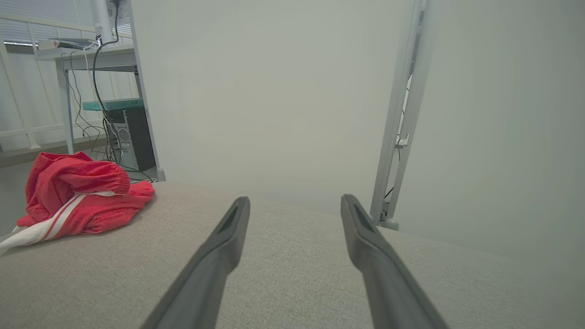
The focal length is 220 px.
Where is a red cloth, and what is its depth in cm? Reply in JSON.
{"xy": [66, 175], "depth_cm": 32.4}
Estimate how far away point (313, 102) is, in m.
0.656
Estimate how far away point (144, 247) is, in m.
0.328
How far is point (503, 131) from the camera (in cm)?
49.8
